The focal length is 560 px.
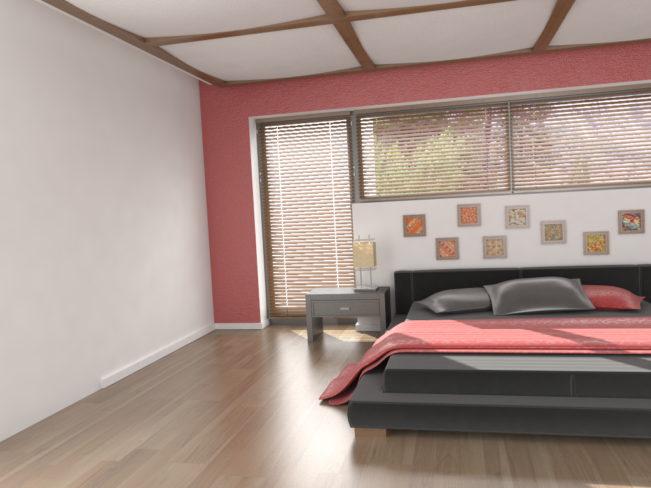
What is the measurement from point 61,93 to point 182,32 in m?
0.87

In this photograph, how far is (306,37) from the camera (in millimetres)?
3926

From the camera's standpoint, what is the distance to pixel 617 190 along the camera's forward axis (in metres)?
4.74

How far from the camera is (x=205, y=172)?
566 cm

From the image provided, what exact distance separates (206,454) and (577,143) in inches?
164

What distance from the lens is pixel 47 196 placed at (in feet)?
11.3

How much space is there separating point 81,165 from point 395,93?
282 cm

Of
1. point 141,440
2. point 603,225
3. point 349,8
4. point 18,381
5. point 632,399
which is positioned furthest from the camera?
point 603,225

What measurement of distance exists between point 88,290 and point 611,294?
3.73 meters

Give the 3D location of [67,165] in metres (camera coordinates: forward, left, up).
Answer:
(3.65, 1.67, 0.51)

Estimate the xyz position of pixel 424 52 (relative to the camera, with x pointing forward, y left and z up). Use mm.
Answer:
(4352, -768, 1479)

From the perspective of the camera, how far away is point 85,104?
385cm

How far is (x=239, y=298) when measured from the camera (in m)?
5.67

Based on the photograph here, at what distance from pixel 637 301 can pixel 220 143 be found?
391 centimetres

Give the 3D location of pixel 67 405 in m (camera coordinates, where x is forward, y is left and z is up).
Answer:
(3.56, 1.63, -1.02)

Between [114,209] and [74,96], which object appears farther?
[114,209]

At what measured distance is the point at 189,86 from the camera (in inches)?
212

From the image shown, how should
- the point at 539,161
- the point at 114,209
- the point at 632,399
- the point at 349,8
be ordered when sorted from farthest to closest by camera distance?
the point at 539,161
the point at 114,209
the point at 349,8
the point at 632,399

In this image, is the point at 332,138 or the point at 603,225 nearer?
the point at 603,225

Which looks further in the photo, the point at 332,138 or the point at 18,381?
the point at 332,138

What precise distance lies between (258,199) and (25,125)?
8.69 feet

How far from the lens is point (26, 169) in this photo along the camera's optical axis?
330 cm

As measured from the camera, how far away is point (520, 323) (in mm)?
3728
